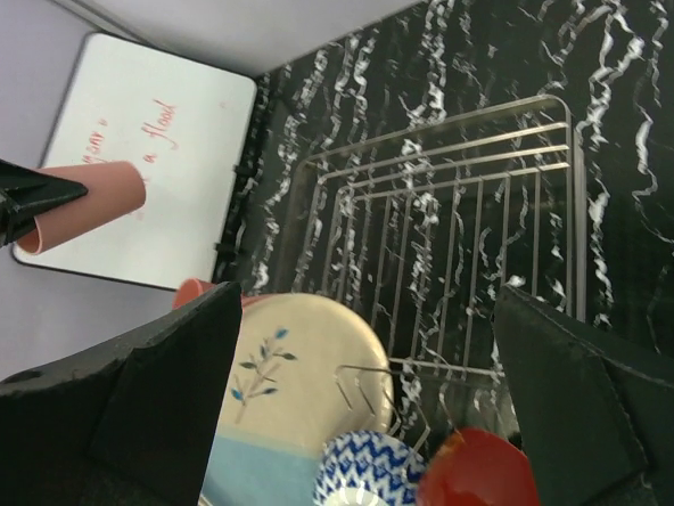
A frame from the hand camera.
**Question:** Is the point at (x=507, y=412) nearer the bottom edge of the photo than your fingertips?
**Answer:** Yes.

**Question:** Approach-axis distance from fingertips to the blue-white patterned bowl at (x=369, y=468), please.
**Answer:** Something like 0.5 cm.

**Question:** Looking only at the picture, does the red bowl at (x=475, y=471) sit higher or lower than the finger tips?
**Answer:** In the picture, the red bowl at (x=475, y=471) appears lower than the finger tips.

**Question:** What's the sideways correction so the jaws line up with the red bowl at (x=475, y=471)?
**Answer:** 7.6 cm right to line up with the red bowl at (x=475, y=471).

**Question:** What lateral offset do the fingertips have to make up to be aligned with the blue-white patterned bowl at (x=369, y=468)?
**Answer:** Estimate: 0.3 cm right.

